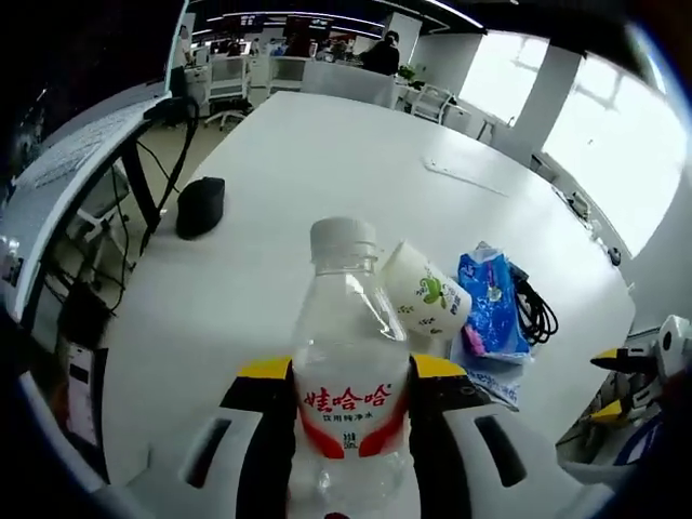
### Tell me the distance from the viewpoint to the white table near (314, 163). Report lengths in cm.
Roughly 36.4 centimetres from the viewpoint.

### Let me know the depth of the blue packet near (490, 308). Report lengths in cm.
About 21.2 centimetres.

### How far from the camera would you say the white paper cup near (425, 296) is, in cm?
It's roughly 16.7 centimetres from the lens.

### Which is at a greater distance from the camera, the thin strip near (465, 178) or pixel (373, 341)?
The thin strip near (465, 178), by depth.

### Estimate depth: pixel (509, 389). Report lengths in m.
Close to 0.164 metres.

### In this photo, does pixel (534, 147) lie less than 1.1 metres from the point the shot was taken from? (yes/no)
no

